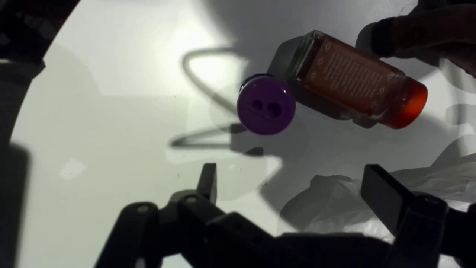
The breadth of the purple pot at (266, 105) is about 45 mm.
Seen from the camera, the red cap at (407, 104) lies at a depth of 217 mm.
